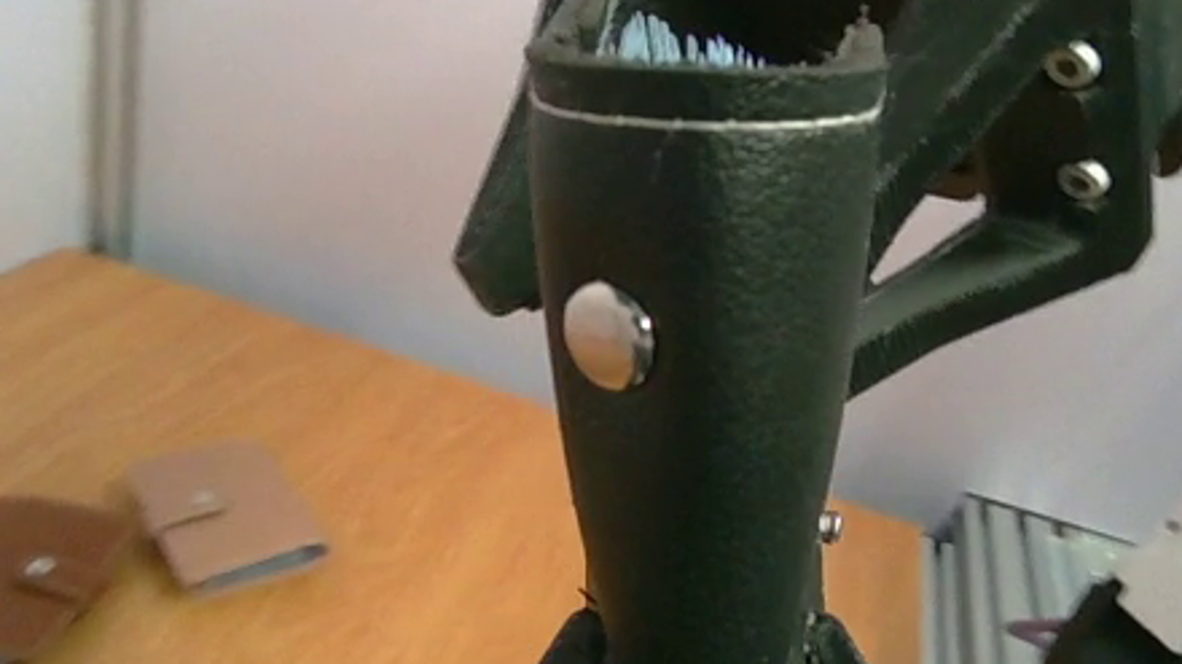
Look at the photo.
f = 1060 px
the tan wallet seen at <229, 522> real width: 79 mm
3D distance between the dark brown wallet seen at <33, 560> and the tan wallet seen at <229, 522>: 92 mm
